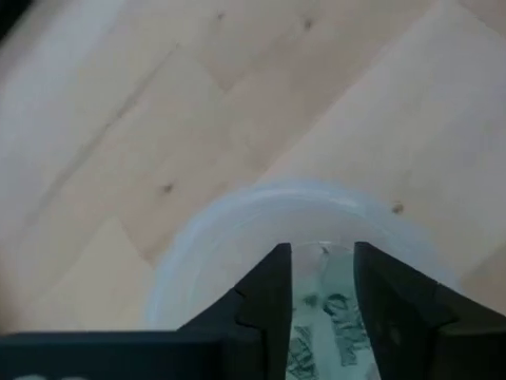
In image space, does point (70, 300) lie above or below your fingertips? below
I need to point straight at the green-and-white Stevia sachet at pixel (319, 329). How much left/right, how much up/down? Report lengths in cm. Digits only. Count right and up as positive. 0.3, -4.9
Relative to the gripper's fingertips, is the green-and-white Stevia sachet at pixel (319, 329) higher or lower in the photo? lower
